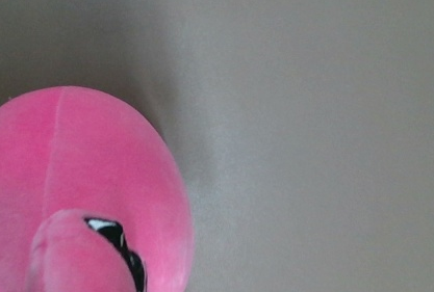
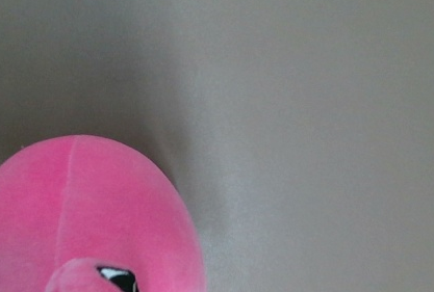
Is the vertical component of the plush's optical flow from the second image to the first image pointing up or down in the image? up
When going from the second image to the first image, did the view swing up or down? down
